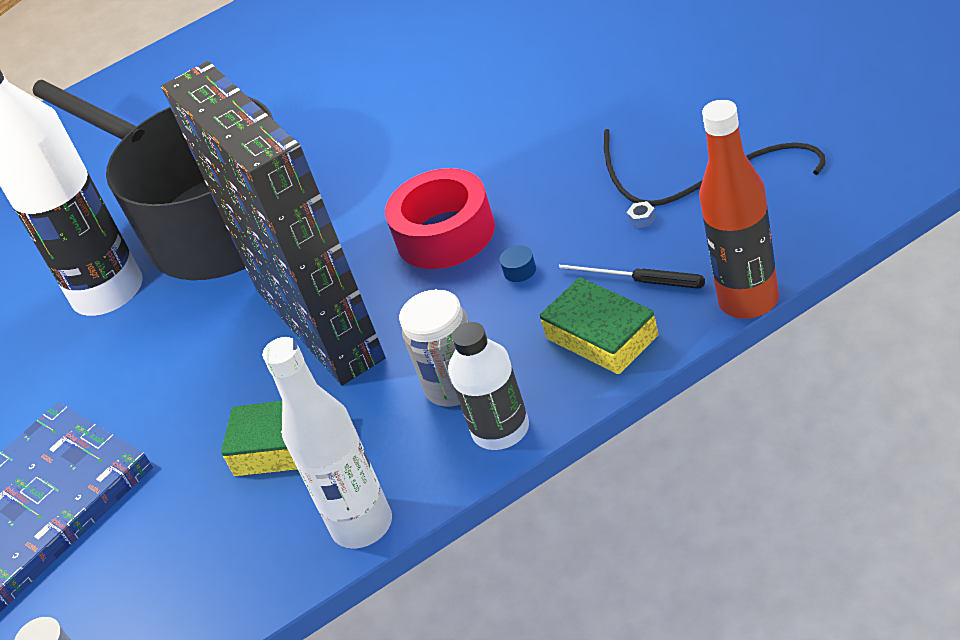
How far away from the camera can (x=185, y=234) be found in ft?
5.338

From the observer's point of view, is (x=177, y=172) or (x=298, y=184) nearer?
(x=298, y=184)

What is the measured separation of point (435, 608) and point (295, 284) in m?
1.150

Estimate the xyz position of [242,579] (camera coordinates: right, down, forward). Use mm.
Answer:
(-217, 237, 1348)

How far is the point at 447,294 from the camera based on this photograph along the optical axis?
1398 mm

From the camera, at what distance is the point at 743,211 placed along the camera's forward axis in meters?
1.340

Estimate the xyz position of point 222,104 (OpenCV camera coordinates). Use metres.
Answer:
(-0.245, -0.205, 1.400)

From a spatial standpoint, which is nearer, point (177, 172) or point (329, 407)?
point (329, 407)

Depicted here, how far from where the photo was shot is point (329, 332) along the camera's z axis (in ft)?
4.768

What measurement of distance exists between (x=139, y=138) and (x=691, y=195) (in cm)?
64.9

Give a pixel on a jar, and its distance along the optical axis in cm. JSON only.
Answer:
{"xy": [433, 341], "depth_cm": 137.9}

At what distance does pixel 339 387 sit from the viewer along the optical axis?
1499 millimetres

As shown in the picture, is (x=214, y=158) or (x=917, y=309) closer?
(x=214, y=158)

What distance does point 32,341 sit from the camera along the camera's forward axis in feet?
5.482

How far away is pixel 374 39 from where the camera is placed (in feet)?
6.426

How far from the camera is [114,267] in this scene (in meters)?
1.651

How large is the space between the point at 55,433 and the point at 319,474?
38.7cm

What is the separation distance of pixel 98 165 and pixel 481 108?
20.04 inches
